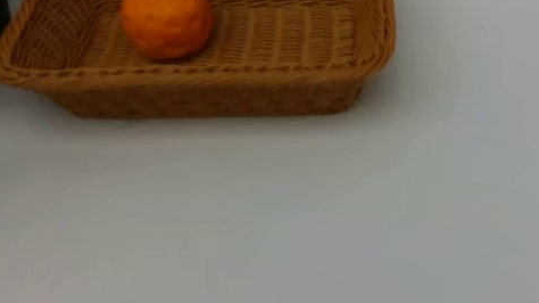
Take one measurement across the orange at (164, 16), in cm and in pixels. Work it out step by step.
Real size ~ 7.3 cm
Endpoints: (121, 16), (212, 16)
Size in the image = 212 - 121 = 91 px
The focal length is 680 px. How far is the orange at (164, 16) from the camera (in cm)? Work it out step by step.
Distance = focal length * real size / size in the image = 680 * 7.3 / 91 = 54.5 cm
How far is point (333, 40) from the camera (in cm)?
60.7
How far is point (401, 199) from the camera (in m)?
0.491
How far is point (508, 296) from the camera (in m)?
0.434
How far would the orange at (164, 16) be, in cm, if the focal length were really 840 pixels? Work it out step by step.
Distance = focal length * real size / size in the image = 840 * 7.3 / 91 = 67.4 cm
